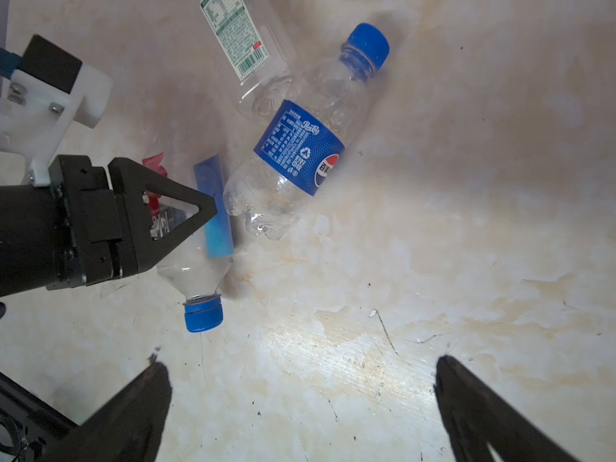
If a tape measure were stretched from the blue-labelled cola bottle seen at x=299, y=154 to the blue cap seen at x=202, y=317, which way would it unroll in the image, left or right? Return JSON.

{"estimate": "left"}

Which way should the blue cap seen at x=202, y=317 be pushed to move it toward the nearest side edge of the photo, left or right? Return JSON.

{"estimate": "left"}

